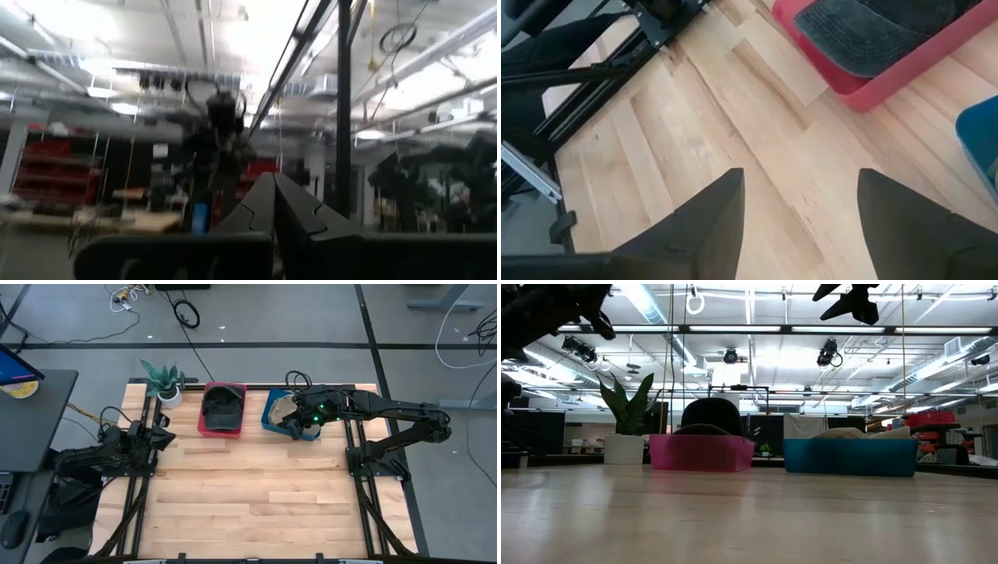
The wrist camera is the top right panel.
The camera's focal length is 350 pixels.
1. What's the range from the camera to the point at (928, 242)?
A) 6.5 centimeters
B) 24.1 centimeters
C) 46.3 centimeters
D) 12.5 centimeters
A
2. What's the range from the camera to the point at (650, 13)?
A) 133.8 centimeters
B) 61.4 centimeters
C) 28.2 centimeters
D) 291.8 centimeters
B
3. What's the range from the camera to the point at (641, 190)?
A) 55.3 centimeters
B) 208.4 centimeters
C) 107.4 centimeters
A
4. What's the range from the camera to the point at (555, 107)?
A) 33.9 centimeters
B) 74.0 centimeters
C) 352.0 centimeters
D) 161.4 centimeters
B
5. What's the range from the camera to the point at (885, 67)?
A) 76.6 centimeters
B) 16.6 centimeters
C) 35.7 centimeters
C
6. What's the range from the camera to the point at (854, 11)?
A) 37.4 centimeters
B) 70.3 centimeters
A
